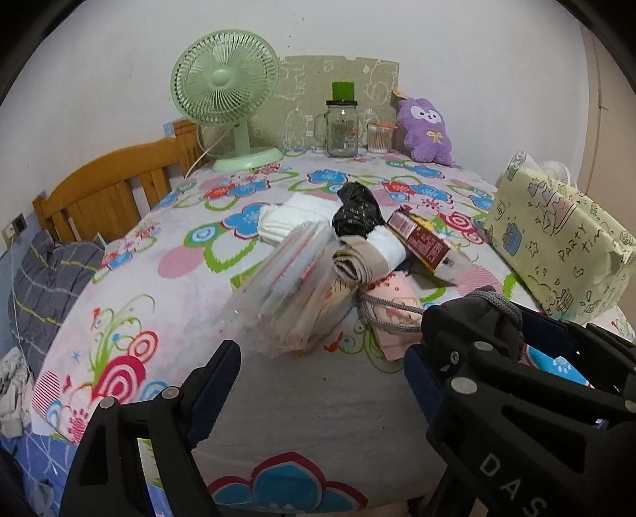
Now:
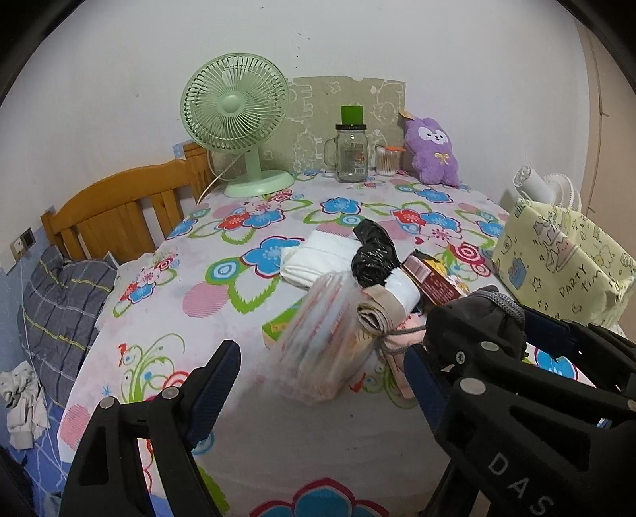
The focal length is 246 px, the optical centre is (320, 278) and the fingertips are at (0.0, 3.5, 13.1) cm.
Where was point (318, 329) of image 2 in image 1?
[286, 272]
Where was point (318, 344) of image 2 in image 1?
[285, 288]
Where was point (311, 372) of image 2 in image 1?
[276, 320]
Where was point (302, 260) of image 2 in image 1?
[281, 217]
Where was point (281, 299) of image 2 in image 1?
[257, 257]
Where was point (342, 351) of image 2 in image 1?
[314, 300]
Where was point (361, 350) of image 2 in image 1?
[337, 302]
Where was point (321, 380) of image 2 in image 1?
[288, 330]
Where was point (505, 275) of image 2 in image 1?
[499, 243]
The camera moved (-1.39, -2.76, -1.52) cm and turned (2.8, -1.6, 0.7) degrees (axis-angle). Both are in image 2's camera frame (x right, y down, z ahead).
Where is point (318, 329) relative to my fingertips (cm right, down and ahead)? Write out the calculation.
Same point in image 1: (286, 272)
Lens distortion: small
Without the rotation = (286, 272) rotated by (-2.8, 1.6, -0.7) degrees = (293, 284)
Shift in y = 284 − 329 = -45 px
Pixels from centre = 284 − 278 = 6 px
Depth = (focal length × move down − pixels from centre × move ahead) ÷ shift = (246 × (-2.76) − 6 × (-1.52)) ÷ (-45) = (-678.96 − (-9.12)) ÷ (-45) = -669.84 ÷ (-45) = 14.9 cm
Right of the camera = (x − centre x) × depth ÷ focal length = (318 − 320) × 14.9 ÷ 246 = -0.1 cm
Down from the camera = (y − centre y) × depth ÷ focal length = (329 − 278) × 14.9 ÷ 246 = 3.1 cm
From the fingertips = (right, down, depth) − fingertips = (-0.1, 3.1, 14.9) − (0.0, 3.5, 13.1) = (-0.1, -0.4, 1.8) cm
Between the fingers? no
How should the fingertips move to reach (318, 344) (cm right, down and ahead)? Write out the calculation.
Same point in image 1: (285, 288)
Lens distortion: small
Without the rotation = (285, 288) rotated by (-2.8, 1.6, -0.7) degrees = (292, 300)
Shift in y = 300 − 344 = -44 px
Pixels from centre = 300 − 278 = 22 px
Depth = (focal length × move down − pixels from centre × move ahead) ÷ shift = (246 × (-2.76) − 22 × (-1.52)) ÷ (-44) = (-678.96 − (-33.44)) ÷ (-44) = -645.52 ÷ (-44) = 14.7 cm
Right of the camera ≈ -0.1 cm
Down from the camera ≈ 4.1 cm
From the fingertips = (right, down, depth) − fingertips = (-0.1, 4.1, 14.7) − (0.0, 3.5, 13.1) = (-0.1, 0.6, 1.6) cm
Between the fingers? maybe
